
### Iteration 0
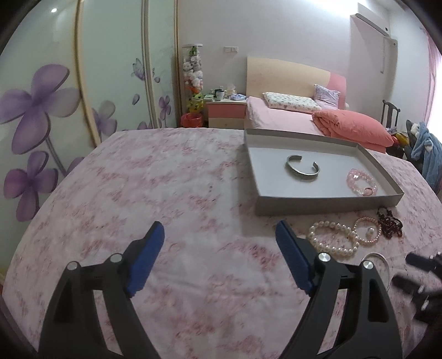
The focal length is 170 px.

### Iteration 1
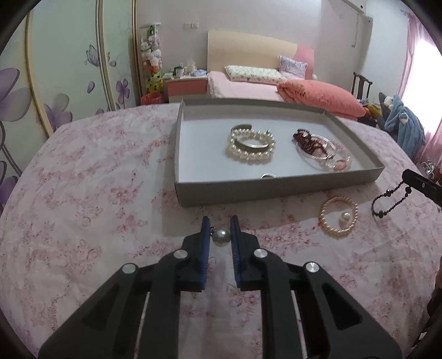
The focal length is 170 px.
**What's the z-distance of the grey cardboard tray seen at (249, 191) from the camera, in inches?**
6 inches

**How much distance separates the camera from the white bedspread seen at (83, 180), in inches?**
7 inches

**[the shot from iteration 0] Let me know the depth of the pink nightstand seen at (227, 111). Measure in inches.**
74 inches

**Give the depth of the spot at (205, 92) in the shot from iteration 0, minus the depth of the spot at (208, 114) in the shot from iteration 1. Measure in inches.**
69 inches

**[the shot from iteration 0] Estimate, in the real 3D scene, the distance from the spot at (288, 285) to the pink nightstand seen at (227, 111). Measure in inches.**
77 inches

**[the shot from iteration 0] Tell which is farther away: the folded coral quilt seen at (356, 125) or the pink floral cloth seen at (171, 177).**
the folded coral quilt

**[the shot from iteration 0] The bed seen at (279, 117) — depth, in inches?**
56 inches

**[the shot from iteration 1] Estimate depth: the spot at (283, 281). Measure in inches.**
2 inches

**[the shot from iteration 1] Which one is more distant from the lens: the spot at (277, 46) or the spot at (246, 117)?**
the spot at (277, 46)

